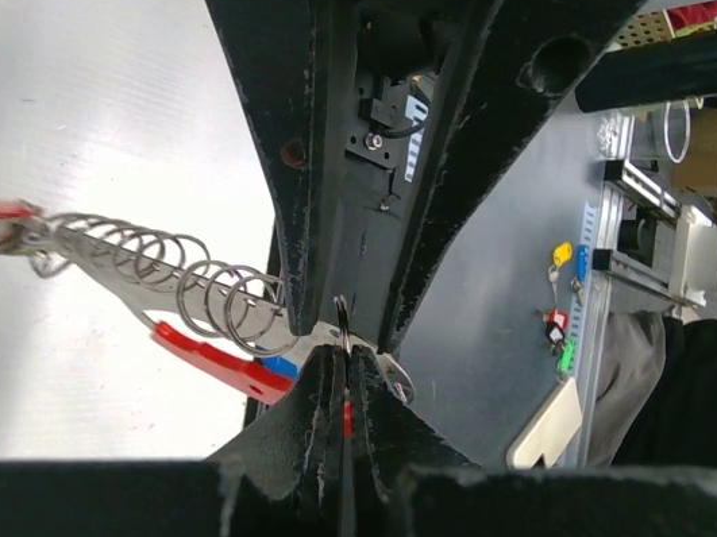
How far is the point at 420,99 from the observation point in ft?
1.724

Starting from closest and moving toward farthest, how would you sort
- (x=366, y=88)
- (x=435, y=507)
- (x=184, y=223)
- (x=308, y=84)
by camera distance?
1. (x=435, y=507)
2. (x=308, y=84)
3. (x=184, y=223)
4. (x=366, y=88)

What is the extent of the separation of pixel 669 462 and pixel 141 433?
3.045 feet

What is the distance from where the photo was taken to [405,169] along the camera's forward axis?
51.8cm

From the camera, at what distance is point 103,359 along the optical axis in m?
0.339

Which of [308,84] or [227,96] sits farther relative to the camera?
[227,96]

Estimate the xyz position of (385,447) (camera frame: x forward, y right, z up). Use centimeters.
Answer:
(8.2, 0.4, -2.5)

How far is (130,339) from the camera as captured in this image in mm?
350

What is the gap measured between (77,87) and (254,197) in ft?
0.427

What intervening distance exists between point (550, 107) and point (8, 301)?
0.302m

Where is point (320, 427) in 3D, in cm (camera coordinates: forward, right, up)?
(9.1, -0.6, -2.5)

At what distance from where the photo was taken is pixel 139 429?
356mm

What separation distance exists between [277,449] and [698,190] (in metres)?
3.950

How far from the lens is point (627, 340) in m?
0.926

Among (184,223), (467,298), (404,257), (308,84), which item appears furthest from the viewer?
(467,298)

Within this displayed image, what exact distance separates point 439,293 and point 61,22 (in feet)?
1.243

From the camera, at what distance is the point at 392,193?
50.8 cm

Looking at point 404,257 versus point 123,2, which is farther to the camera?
point 123,2

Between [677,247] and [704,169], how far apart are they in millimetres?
2856

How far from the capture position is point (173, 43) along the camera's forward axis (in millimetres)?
362

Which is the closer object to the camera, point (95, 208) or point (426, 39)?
point (95, 208)

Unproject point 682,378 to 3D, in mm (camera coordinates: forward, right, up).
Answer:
(1024, 571, -194)

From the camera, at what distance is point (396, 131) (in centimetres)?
49.8
